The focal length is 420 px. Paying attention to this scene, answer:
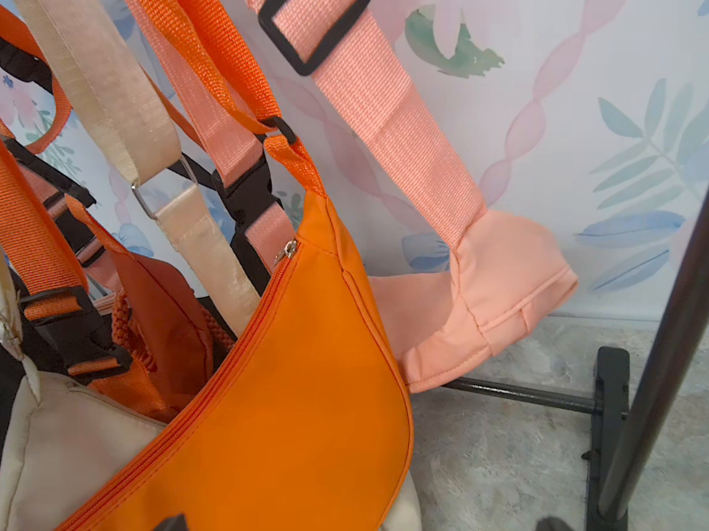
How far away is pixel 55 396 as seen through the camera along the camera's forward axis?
24.3 centimetres

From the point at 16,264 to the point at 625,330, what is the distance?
0.53 metres

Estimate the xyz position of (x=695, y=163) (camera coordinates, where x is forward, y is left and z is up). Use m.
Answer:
(0.354, -0.293, 0.080)

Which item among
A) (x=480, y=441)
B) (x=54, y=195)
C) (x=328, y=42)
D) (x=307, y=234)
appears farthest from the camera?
(x=480, y=441)

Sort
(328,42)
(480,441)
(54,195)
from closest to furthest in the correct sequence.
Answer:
(328,42)
(54,195)
(480,441)

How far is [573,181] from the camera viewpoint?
15.70 inches

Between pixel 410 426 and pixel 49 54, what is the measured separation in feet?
0.94

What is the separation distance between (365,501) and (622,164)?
1.147 ft

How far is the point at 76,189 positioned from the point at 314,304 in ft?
0.66

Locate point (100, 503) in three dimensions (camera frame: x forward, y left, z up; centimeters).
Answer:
(24.2, 15.1, -13.3)

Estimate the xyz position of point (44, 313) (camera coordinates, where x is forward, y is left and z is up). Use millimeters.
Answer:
(257, 188, -28)

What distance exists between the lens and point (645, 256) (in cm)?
41.4

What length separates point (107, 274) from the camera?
444 mm

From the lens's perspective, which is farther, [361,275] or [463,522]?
[463,522]

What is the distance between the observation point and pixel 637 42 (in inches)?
12.76

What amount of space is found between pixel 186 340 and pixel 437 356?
251 millimetres

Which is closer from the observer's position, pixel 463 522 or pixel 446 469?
pixel 463 522

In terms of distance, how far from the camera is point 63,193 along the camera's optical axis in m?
0.32

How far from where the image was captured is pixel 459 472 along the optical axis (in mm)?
368

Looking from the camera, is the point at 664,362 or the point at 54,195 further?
the point at 54,195

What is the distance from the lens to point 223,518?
0.26 m

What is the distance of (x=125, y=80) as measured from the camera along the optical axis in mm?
217

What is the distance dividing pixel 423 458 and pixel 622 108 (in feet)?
1.11
